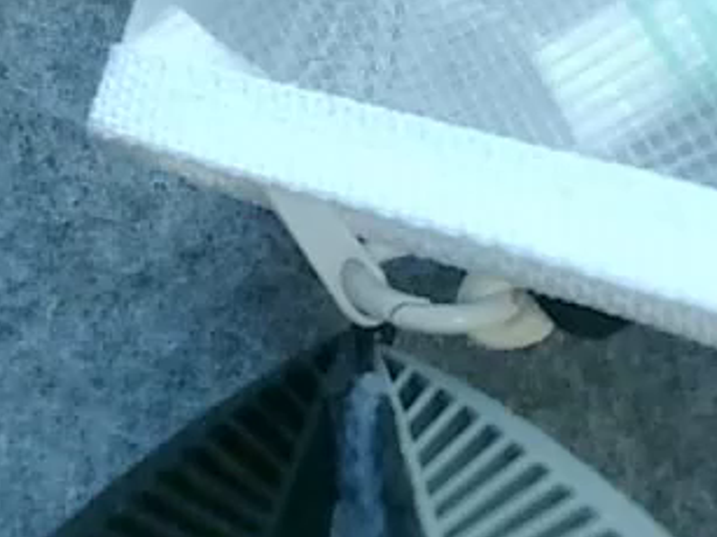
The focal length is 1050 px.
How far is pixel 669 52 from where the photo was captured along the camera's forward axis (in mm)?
130

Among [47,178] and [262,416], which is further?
[47,178]

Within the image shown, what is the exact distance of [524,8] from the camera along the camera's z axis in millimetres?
129

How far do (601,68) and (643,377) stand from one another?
0.039 m

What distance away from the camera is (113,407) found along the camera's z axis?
0.481 feet

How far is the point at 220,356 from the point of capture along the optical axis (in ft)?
0.468

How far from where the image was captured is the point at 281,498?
105 millimetres

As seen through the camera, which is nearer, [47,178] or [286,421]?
[286,421]

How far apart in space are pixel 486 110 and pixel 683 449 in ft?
0.157

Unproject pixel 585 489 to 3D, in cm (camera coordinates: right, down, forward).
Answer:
(2.1, 2.0, 9.9)

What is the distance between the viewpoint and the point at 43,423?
149mm

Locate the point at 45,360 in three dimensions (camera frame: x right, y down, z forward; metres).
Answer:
(-0.043, 0.013, 0.148)

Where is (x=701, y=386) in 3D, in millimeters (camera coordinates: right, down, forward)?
(42, 14, 129)

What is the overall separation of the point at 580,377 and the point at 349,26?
0.053 m

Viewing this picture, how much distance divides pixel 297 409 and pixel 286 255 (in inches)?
1.11

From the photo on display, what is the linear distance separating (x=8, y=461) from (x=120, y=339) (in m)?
0.024

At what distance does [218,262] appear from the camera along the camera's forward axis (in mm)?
142

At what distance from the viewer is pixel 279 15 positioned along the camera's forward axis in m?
0.136

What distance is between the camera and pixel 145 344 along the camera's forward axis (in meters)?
0.145

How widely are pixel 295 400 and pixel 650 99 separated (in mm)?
57
